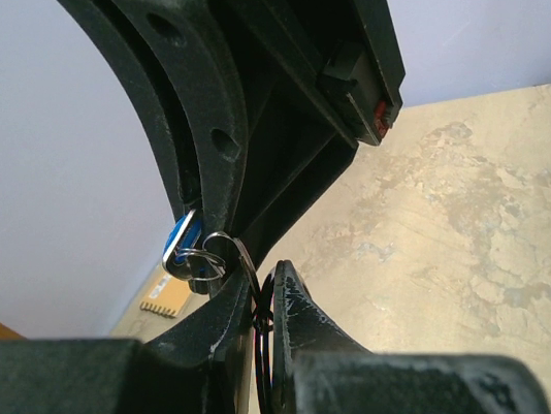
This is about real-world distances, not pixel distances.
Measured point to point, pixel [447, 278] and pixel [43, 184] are 635 millimetres apart.
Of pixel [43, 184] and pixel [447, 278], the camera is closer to pixel [447, 278].
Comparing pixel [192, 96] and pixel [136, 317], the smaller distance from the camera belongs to pixel [192, 96].
